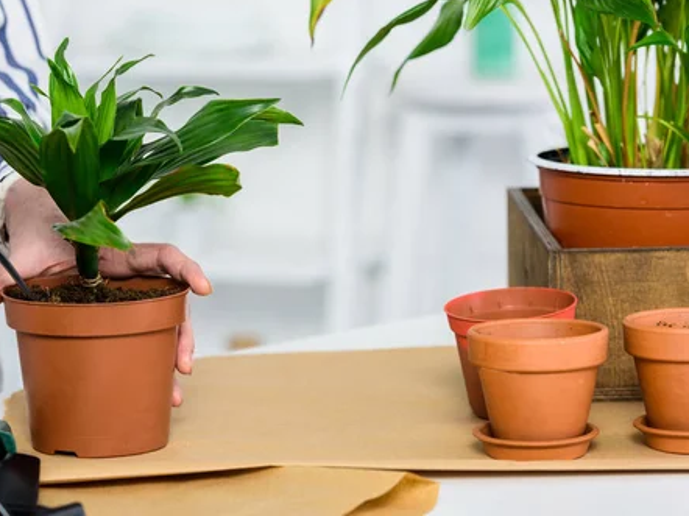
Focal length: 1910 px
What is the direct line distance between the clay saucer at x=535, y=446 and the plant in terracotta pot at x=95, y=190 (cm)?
Around 32.1 cm, point to point.
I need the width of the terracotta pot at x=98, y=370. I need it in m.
That'd be about 0.113 m.
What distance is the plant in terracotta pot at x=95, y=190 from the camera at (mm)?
It's about 1216 mm away.
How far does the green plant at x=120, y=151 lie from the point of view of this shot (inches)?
47.8 in from the camera.
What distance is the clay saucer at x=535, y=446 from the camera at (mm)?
Approximately 1199 mm.
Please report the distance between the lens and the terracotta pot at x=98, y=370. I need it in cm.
Approximately 119.9 cm.
